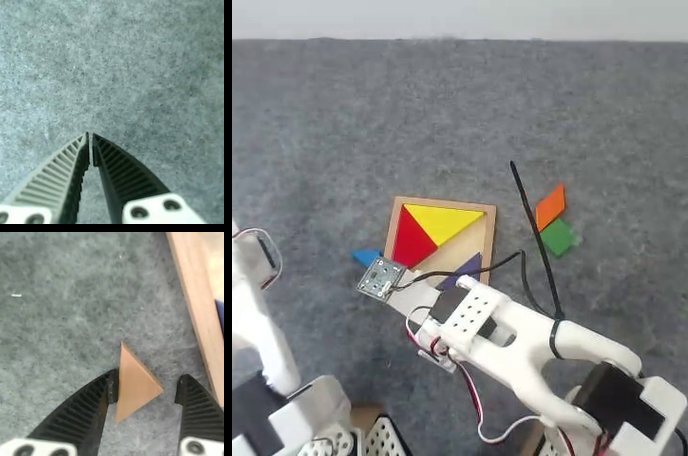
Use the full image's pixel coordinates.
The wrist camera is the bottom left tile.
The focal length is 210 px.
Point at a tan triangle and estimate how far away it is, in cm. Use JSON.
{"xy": [133, 386], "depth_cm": 11.2}
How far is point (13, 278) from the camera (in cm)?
9.7
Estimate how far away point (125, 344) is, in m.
0.110
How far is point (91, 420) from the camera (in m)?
0.088
